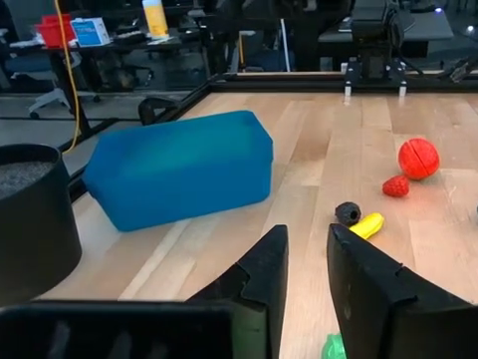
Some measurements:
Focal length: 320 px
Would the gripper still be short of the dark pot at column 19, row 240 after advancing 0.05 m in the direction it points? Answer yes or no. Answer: yes
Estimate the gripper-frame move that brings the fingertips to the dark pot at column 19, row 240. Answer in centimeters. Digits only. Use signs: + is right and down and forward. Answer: (-20.2, 6.5, 10.9)
